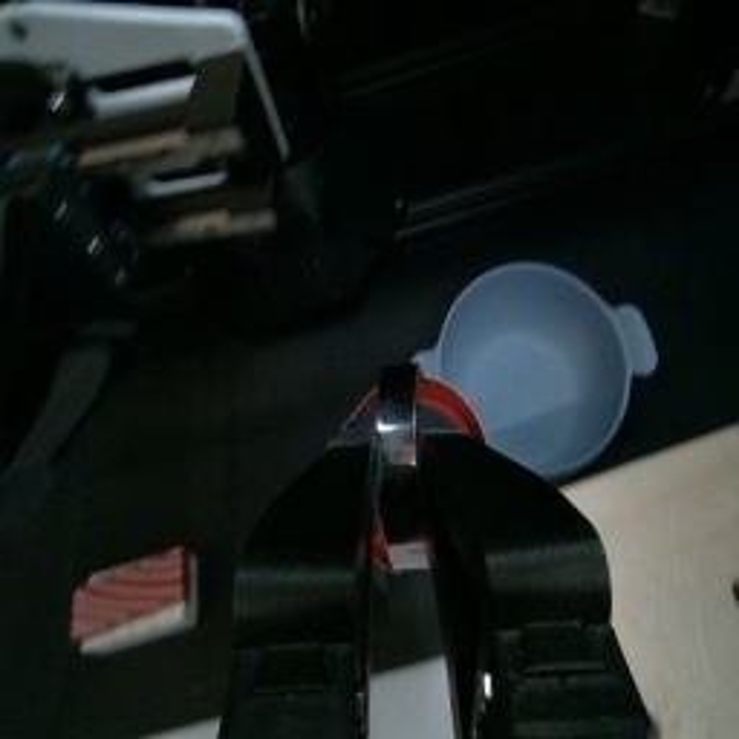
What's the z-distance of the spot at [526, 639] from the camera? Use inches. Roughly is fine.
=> approx. 3in
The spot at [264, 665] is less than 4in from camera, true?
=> yes
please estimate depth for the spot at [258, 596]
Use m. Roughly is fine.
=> approx. 0.07m
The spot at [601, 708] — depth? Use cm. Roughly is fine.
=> approx. 6cm
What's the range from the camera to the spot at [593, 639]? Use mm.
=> approx. 70mm
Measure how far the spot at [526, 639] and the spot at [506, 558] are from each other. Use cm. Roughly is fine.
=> approx. 1cm
